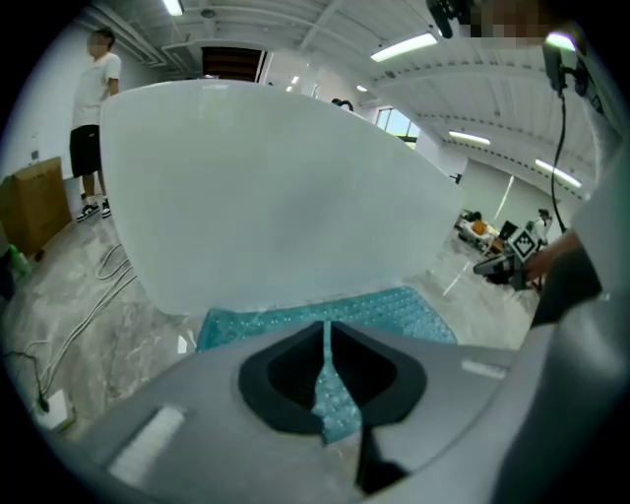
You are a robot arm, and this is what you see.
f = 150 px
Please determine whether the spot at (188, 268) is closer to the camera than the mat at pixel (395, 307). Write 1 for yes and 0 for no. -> 1
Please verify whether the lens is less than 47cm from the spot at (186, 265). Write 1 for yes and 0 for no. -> 1
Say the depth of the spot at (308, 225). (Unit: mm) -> Around 353mm
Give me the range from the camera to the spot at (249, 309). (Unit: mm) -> Around 410mm
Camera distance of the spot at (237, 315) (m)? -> Around 0.367m
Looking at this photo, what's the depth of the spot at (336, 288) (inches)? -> Around 20.7in
